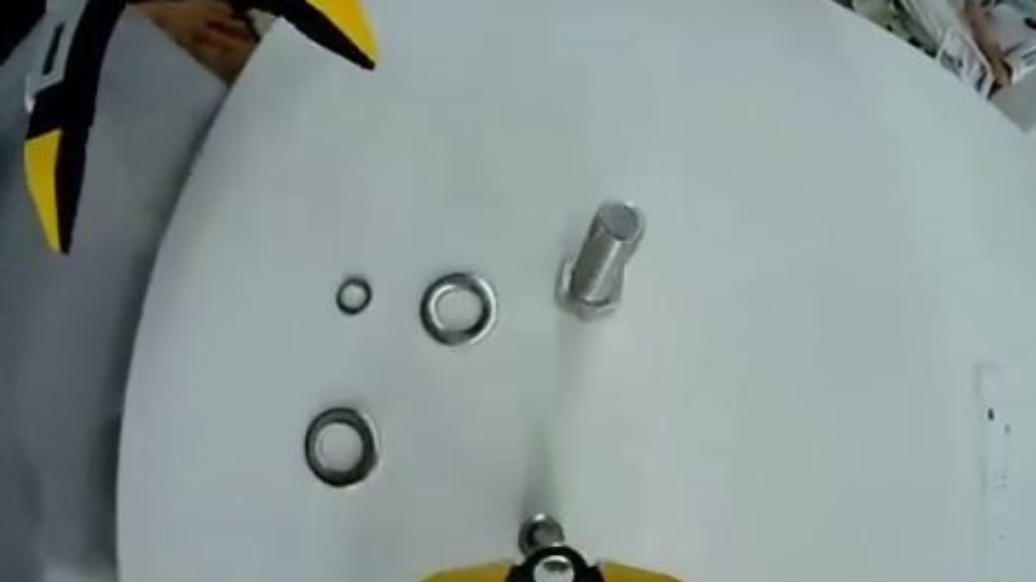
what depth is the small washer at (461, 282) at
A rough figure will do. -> ~22 centimetres.
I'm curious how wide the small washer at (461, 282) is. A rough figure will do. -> ~3 centimetres.
